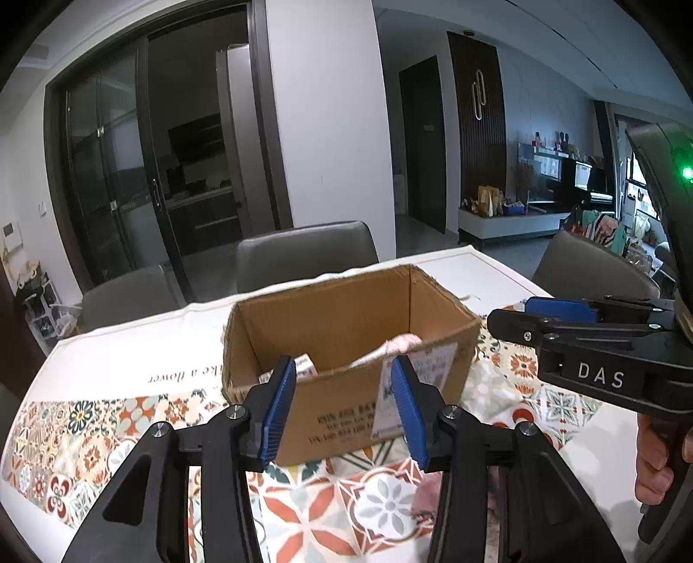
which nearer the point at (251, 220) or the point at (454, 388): The point at (454, 388).
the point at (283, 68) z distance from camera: 93.3 centimeters.
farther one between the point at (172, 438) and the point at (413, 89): The point at (413, 89).
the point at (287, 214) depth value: 133.4 centimeters.
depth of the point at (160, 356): 44.0 centimeters.
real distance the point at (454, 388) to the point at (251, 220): 151.9 centimeters.
